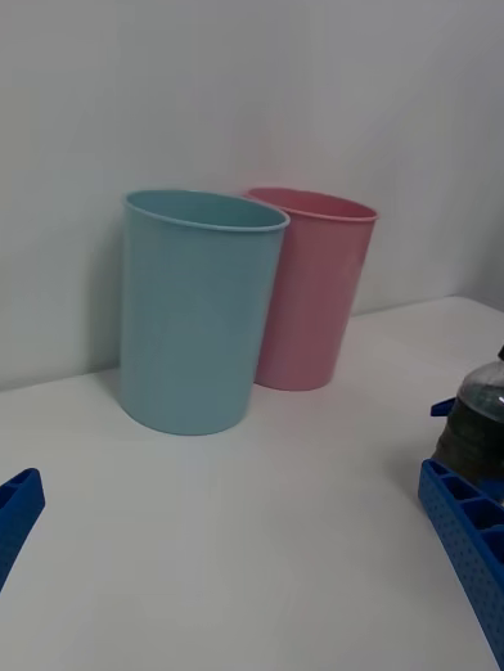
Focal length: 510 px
Could you estimate how far the pink bin is from the camera? Answer: 55.5 cm
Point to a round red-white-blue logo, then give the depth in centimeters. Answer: No round red-white-blue logo visible
Point to the bottle, then give the depth in centimeters. Answer: (496, 418), 41.9 cm
Compute the depth of the point at (143, 39) in camera coordinates. Answer: 45.3 cm
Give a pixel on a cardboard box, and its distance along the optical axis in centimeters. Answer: Can't see any cardboard box
Find the distance between the point at (484, 8) and the point at (500, 428). Answer: 68.9 cm
